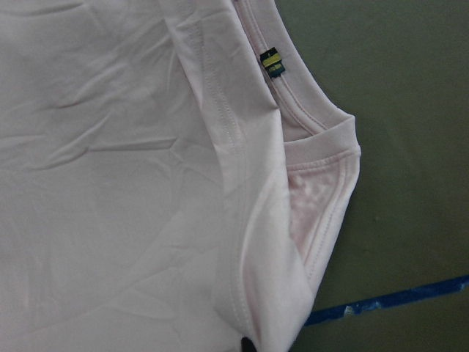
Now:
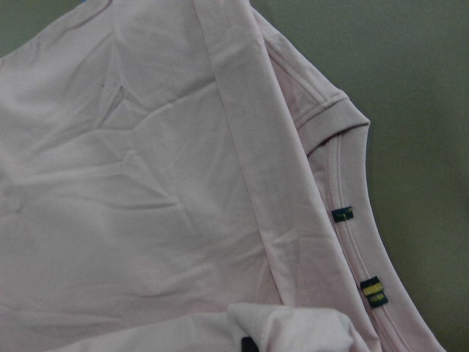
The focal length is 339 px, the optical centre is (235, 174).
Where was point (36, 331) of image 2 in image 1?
out of view
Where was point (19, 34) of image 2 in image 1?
out of view
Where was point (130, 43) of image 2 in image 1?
out of view
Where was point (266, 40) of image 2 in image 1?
out of view
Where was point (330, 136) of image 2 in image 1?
out of view
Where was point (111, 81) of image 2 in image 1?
out of view
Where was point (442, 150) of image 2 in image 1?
out of view
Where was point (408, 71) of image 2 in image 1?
out of view
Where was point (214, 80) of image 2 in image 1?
out of view
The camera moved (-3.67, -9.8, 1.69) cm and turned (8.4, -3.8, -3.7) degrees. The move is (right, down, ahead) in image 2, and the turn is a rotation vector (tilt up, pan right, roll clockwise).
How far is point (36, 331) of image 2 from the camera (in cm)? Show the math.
Match in image 1: out of view, so can't triangulate
Estimated depth ≈ 28.5 cm
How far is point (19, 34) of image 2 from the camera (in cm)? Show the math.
Match in image 1: out of view, so can't triangulate
Estimated depth ≈ 28.6 cm
